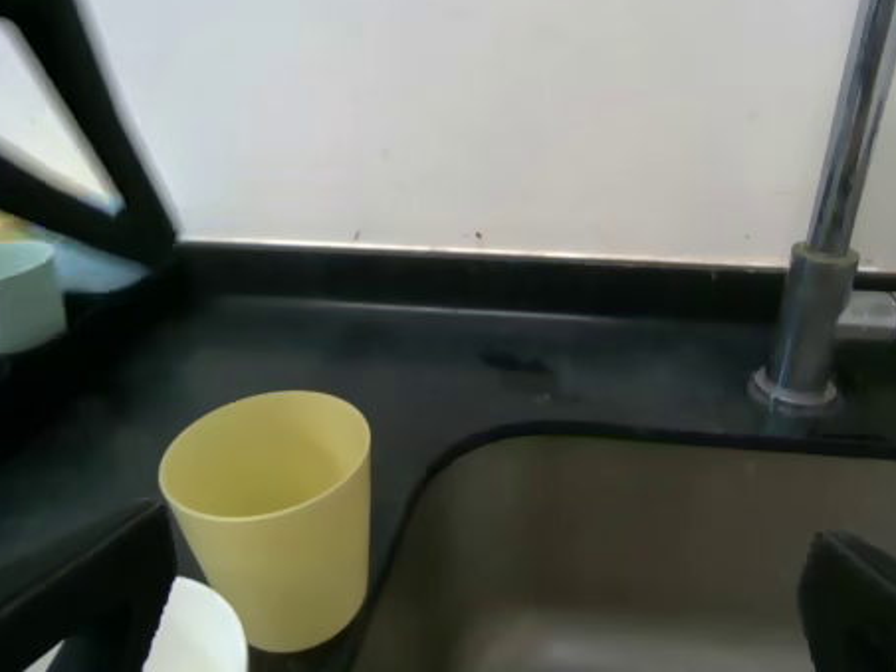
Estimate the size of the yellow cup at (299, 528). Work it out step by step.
True size ≈ 10.0 cm
Edges: (237, 403), (347, 623)
Apparent size = √((347 - 237)² + (623 - 403)²) = 246 px
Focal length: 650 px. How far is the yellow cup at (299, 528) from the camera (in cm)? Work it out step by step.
Depth = focal length × true size / apparent size = 650 × 10.0 / 246 = 26.4 cm
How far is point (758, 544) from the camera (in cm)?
33.8
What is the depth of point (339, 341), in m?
0.50
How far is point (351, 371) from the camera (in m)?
0.46
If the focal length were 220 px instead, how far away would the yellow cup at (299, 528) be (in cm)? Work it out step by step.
Depth = focal length × true size / apparent size = 220 × 10.0 / 246 = 8.9 cm
